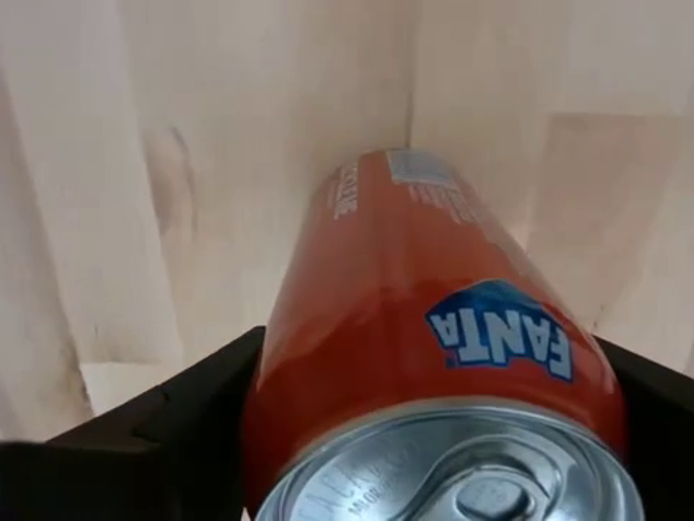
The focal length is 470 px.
The depth of the spot at 622,32 is 5 in.
Of the spot at 323,259 and the spot at 136,84, the one in front from the camera's view is the spot at 323,259.
Looking through the camera, the spot at 201,117 is about 6 in away.
By my estimate, the spot at 404,216 is 4 in from the camera.
From the lens, the spot at 87,71 is about 6 in away.
Measured from the camera, the spot at 534,168 is 6 in away.
